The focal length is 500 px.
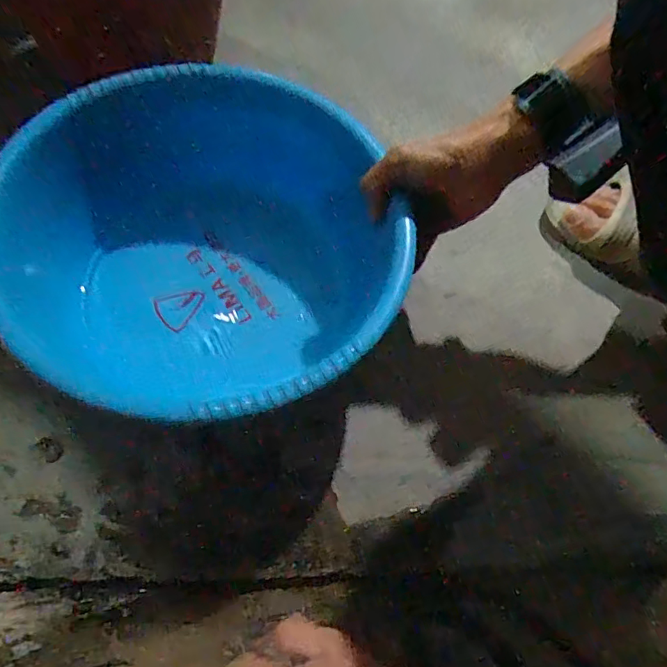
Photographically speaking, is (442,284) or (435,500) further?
(442,284)

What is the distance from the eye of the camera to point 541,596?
41.1 cm

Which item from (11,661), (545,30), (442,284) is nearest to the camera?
(11,661)

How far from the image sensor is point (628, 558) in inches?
16.80

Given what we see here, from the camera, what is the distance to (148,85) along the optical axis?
1.453 ft

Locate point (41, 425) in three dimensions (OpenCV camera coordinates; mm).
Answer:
(-248, 79, 417)

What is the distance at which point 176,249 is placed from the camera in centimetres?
49.7

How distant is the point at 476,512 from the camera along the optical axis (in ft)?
1.434

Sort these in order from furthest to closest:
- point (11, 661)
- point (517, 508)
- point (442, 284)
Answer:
point (442, 284) > point (517, 508) > point (11, 661)

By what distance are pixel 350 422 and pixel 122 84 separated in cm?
35.4

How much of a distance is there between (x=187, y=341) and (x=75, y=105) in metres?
0.220

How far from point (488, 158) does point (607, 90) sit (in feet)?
0.281

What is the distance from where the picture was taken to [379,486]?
1.420ft

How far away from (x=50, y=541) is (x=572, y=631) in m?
0.414

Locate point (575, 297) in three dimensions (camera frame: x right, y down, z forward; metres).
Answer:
(0.252, -0.037, 0.540)

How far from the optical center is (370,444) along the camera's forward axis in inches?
17.65

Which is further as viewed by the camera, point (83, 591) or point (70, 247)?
point (70, 247)

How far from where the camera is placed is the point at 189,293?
1.567ft

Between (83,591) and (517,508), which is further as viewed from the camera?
(517,508)

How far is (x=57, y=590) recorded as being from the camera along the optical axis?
0.367 meters

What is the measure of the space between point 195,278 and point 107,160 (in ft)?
0.448

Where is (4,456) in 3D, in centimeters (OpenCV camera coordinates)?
(-27.2, 10.2, 40.2)

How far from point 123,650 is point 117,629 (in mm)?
15
